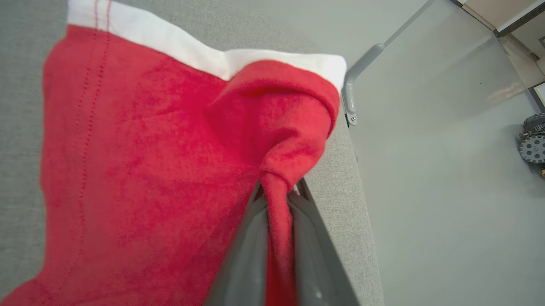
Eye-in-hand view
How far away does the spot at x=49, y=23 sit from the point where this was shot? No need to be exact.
Approximately 15 centimeters.
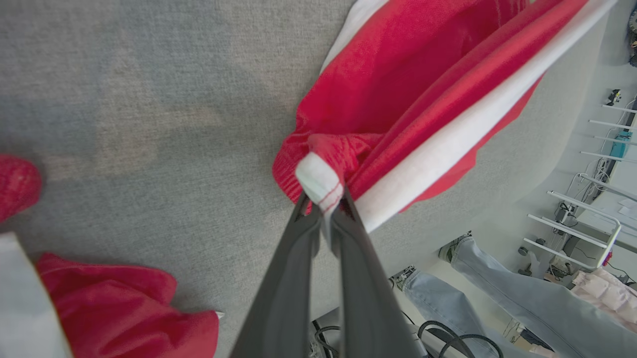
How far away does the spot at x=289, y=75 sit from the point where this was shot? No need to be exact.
Approximately 14 centimeters.
